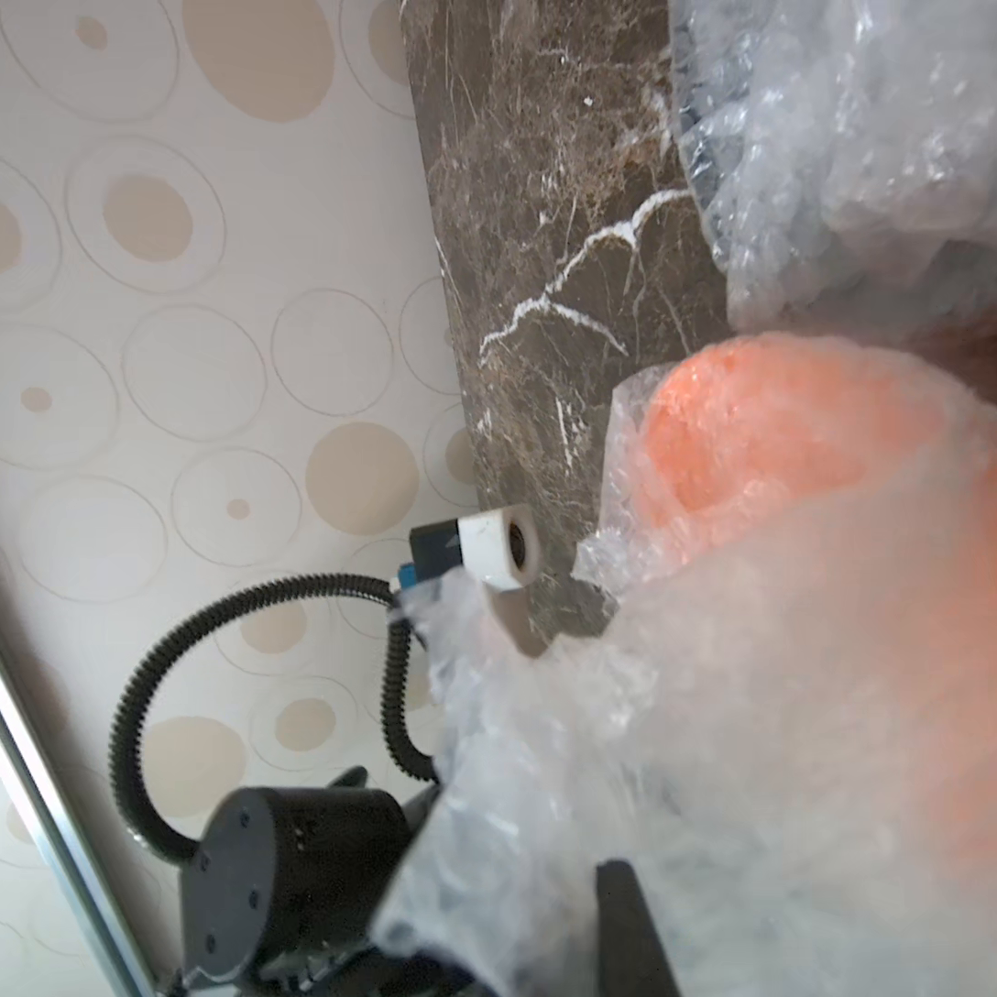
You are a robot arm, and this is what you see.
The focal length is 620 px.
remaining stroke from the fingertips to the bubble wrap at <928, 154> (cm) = 6.9
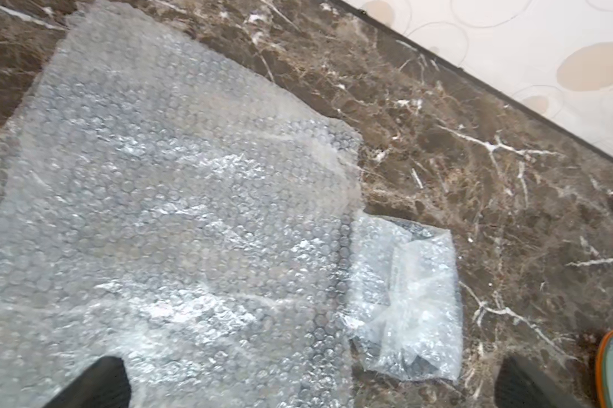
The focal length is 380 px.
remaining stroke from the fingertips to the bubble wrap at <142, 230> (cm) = 19.9
